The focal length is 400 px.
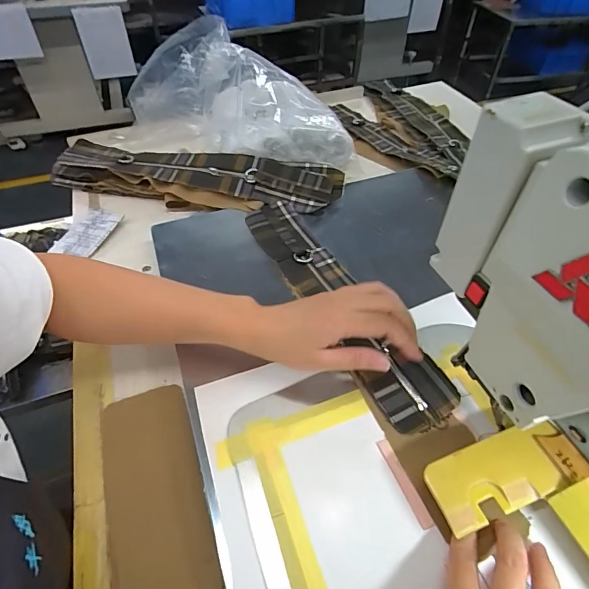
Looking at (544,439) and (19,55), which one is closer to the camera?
(544,439)

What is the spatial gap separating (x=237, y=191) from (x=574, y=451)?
0.489m

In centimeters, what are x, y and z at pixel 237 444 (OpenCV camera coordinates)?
(-4.9, 13.1, 34.5)

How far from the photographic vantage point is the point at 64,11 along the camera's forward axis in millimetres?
1695

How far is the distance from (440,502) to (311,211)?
397 mm

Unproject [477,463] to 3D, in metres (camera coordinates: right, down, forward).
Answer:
(0.143, 0.132, 0.311)

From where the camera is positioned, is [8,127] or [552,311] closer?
[552,311]

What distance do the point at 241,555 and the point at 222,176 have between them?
479mm

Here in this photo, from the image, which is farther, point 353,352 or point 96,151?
point 96,151

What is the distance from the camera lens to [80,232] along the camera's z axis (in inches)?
22.63

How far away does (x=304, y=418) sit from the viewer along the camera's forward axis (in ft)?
1.185

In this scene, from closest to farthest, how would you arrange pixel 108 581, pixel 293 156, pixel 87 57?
pixel 108 581 → pixel 293 156 → pixel 87 57

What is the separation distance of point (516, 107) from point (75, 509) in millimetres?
441

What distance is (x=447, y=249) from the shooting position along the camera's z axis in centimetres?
30.3

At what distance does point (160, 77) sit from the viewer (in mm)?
655

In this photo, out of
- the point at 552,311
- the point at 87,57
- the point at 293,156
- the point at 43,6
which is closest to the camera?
the point at 552,311

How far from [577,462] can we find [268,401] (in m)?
0.253

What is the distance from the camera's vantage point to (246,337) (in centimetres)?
35.5

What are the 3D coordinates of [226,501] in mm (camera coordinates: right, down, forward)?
(-55, 167, 320)

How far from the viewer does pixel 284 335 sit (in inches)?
13.45

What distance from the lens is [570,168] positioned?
0.624 ft

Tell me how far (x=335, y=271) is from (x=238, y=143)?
269 mm

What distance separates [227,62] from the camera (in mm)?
558
